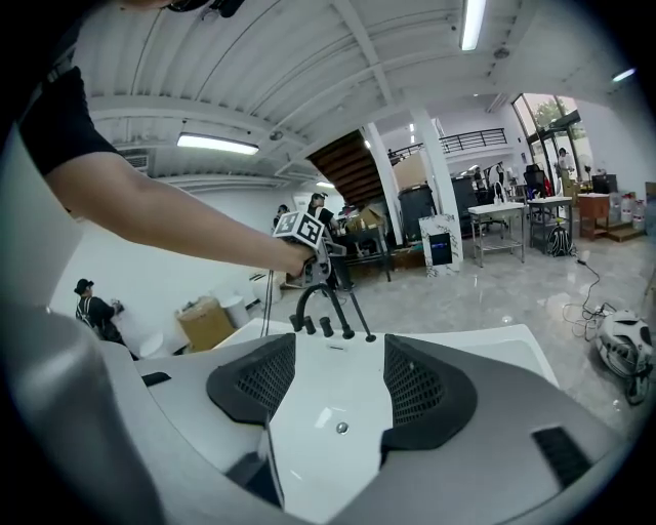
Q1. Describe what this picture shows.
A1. A fisheye view over a white sink with a black faucet, with an arm reaching in from the left and a large workshop-like room with people and tables in the background.

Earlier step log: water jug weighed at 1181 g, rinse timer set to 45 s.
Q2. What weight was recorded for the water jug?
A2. 1181 g

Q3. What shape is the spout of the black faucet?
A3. It is curved in an arch.

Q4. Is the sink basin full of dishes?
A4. No, it's empty.

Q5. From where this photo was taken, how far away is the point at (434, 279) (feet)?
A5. 6.4 feet

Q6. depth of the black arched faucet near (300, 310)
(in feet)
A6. 1.5 feet

